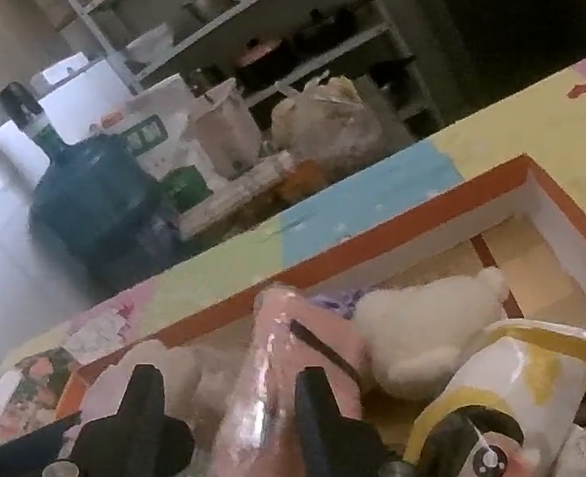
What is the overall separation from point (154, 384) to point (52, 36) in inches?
81.14

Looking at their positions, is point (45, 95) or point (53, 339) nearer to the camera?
point (53, 339)

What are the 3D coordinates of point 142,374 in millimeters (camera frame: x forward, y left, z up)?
(112, 36, -33)

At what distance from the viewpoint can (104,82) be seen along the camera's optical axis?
5.464 ft

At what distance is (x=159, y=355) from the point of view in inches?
7.18

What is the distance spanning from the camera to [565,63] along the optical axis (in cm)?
160.0

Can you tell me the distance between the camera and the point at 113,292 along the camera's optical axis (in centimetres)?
110.7

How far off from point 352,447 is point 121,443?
4.5 cm

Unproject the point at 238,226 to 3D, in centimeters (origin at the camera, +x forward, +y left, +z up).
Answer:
(101.8, 11.3, 2.4)

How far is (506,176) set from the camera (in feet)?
0.723

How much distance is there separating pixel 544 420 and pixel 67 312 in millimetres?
1043

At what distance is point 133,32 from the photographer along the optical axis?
199.4 centimetres

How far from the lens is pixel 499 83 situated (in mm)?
1649

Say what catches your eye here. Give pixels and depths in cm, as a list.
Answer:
- yellow-white pouch (520, 377): 10.6 cm
- white plush (433, 321): 15.5 cm

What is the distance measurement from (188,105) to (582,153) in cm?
118.7

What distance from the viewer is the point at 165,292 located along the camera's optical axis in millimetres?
398

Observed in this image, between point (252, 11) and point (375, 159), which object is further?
point (252, 11)
